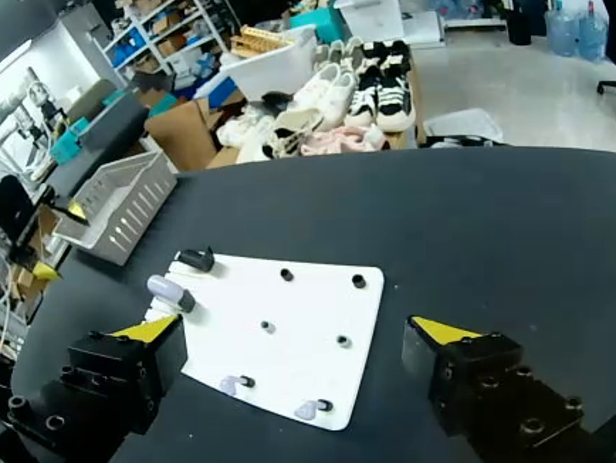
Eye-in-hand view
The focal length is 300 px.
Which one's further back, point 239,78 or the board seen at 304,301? point 239,78
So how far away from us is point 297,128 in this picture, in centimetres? approximately 82.1 cm
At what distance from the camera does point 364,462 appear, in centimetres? approximately 18.8 cm
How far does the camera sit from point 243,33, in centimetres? approximately 117.2 cm
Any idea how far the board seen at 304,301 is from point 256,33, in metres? approximately 1.325 m
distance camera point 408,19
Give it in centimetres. approximately 126.8 cm
